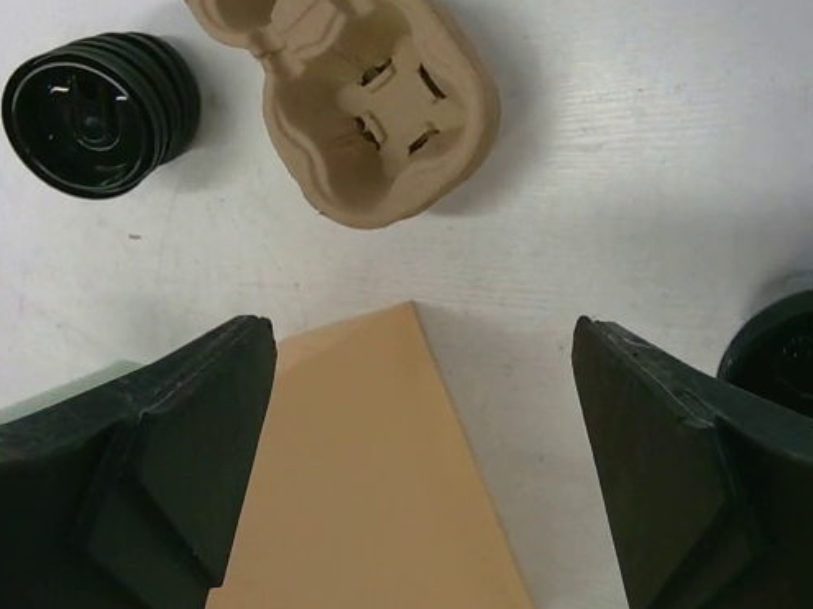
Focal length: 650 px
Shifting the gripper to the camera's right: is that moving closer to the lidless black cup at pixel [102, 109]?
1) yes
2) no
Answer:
2
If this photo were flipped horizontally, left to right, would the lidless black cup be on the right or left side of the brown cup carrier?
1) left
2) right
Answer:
2
